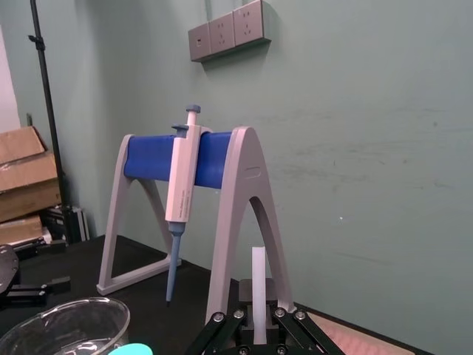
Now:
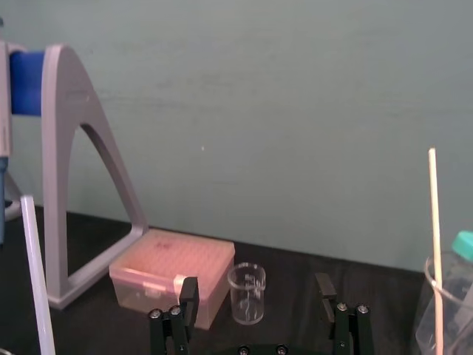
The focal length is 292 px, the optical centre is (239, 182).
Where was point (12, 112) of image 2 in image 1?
[194, 184]
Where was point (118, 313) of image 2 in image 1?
out of view
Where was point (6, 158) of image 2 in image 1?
[184, 224]
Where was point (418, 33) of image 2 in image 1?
out of view
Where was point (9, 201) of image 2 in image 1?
[163, 253]
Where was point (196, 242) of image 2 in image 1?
[363, 340]
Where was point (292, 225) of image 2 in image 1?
[457, 325]
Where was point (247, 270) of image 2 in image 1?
out of view
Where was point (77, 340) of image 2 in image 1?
out of view
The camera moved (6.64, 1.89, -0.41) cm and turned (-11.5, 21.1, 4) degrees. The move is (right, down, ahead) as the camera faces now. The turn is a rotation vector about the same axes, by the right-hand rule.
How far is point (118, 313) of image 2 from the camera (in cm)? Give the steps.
Same point in image 1: out of view, so can't triangulate
Estimated depth ~ 31.6 cm
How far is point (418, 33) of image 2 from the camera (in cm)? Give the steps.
Same point in image 1: out of view, so can't triangulate
Estimated depth ~ 50.4 cm
